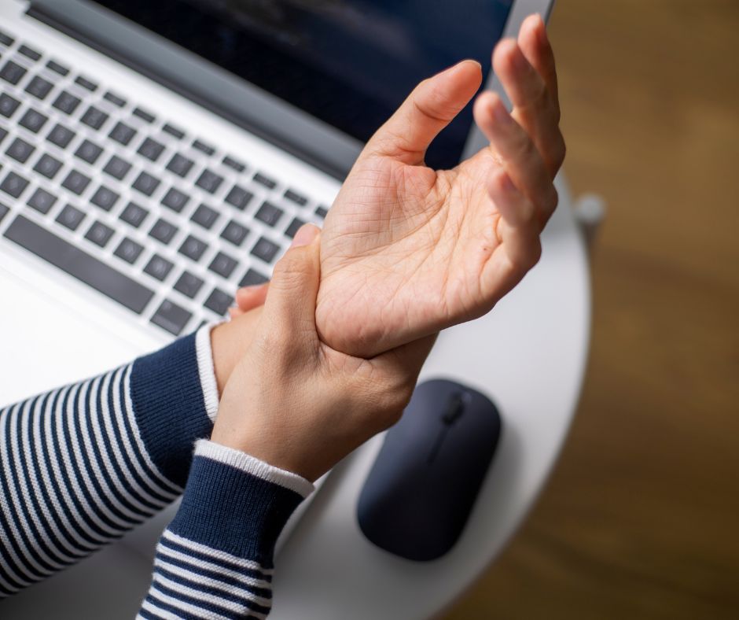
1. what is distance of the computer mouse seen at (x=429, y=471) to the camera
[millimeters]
approximately 606 mm
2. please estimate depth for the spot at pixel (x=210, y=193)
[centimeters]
approximately 65.4 cm
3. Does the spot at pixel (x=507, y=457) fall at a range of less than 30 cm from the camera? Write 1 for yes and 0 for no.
0
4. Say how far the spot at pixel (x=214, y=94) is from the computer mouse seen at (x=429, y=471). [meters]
approximately 0.262 m
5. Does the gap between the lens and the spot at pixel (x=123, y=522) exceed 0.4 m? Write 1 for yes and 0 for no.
1
